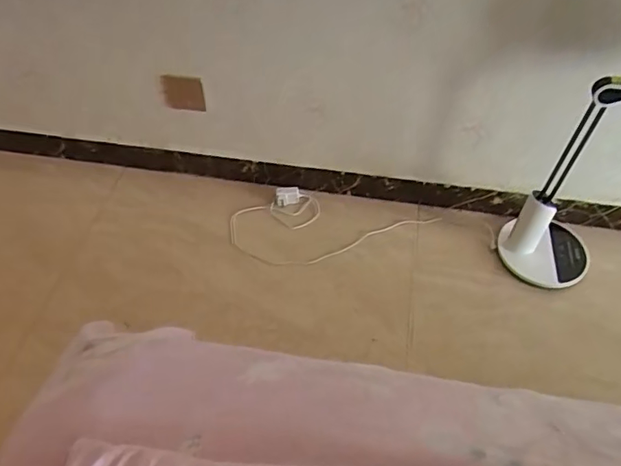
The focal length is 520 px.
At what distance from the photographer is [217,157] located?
1.313m

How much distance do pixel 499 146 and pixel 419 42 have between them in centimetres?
28.4

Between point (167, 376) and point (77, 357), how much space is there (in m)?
0.121

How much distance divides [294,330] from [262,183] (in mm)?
414

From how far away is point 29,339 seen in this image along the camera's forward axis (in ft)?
3.459

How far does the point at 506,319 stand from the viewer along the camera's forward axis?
1115mm

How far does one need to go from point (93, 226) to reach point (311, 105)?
1.909ft

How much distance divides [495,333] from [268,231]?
55.4 cm

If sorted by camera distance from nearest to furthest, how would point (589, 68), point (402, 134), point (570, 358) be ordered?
1. point (589, 68)
2. point (570, 358)
3. point (402, 134)

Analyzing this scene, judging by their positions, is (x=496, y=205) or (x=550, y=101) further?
(x=496, y=205)

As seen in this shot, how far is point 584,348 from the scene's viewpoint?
3.501 ft

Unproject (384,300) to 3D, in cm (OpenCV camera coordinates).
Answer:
(16.0, 14.7, 112.5)

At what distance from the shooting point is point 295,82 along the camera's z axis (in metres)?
1.082

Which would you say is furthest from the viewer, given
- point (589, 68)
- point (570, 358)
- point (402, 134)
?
point (402, 134)

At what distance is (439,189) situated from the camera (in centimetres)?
123.4

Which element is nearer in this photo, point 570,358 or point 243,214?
point 570,358

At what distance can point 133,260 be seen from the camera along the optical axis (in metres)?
1.164

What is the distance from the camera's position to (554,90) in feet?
3.291

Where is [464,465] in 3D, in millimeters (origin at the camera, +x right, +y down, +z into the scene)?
(138, 209, 466)

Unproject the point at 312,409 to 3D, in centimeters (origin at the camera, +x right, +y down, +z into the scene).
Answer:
(0.2, 17.3, 51.1)

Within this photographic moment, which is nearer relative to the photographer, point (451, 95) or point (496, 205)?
point (451, 95)

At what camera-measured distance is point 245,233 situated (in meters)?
1.238

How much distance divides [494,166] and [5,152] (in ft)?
4.133
